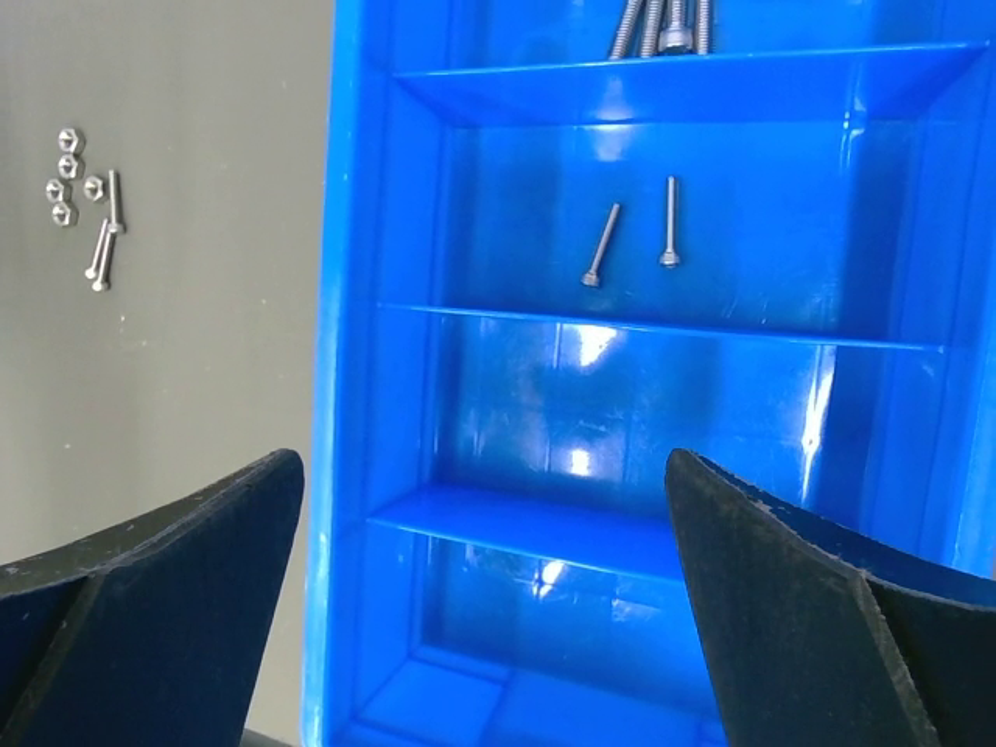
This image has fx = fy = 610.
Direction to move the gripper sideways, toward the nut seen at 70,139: left.
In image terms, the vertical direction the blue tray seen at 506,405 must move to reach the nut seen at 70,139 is up.
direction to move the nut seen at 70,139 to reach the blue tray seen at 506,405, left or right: right
